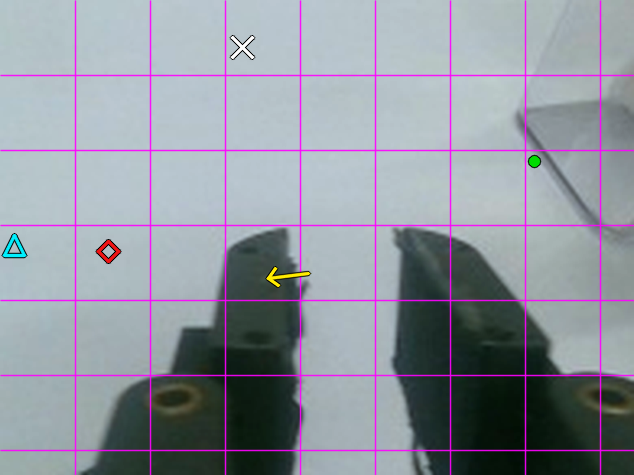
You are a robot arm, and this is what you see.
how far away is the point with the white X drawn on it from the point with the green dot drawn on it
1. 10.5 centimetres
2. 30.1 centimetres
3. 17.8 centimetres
1. 10.5 centimetres
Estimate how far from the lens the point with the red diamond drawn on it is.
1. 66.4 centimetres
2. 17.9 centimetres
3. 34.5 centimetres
2. 17.9 centimetres
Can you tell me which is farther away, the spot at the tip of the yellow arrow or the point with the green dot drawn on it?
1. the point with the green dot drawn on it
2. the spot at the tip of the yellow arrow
1. the point with the green dot drawn on it
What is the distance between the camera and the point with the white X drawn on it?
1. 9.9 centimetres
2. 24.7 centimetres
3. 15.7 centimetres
2. 24.7 centimetres
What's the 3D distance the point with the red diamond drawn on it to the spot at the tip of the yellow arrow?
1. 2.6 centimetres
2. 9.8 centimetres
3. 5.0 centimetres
2. 9.8 centimetres
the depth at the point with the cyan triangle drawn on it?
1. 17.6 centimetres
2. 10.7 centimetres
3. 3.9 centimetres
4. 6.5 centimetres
1. 17.6 centimetres
